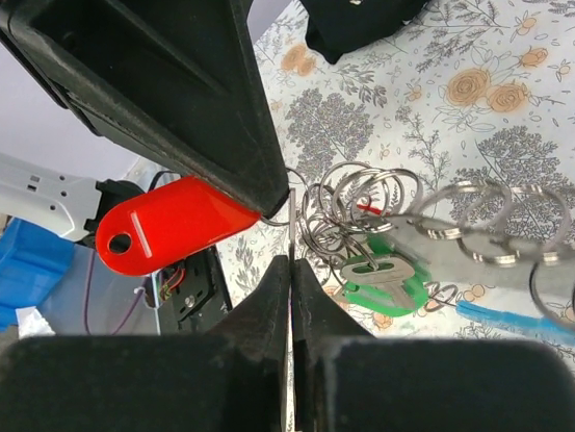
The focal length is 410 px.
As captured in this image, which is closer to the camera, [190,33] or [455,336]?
[190,33]

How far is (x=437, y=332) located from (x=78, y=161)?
2.385ft

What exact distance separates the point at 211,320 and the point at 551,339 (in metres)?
0.351

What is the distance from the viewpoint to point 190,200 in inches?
4.51

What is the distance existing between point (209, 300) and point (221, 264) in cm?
4.6

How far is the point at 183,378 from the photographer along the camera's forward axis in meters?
0.032

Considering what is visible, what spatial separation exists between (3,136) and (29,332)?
396mm

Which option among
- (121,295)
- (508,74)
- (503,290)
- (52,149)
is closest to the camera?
(503,290)

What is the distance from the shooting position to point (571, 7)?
32.8 centimetres

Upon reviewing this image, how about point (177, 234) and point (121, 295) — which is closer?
point (177, 234)

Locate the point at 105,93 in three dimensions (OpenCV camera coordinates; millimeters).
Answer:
(-48, -32, 107)

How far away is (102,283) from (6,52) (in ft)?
1.294

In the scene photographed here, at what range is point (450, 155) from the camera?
354 millimetres

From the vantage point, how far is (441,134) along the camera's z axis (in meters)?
0.369

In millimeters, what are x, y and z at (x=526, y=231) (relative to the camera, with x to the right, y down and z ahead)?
(174, 11, 291)

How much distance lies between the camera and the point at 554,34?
32.9 centimetres

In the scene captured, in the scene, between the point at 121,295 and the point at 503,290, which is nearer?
the point at 503,290

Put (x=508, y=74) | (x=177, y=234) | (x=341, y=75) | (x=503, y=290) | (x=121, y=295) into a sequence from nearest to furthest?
(x=177, y=234)
(x=503, y=290)
(x=508, y=74)
(x=341, y=75)
(x=121, y=295)

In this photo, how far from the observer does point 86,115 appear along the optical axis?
0.139 metres

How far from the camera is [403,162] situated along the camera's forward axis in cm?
38.5

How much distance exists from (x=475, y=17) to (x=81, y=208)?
17.67 inches

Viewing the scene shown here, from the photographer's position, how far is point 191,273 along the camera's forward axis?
537 mm

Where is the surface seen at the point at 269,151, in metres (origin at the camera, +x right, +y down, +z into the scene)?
(-0.005, -0.018, 0.116)
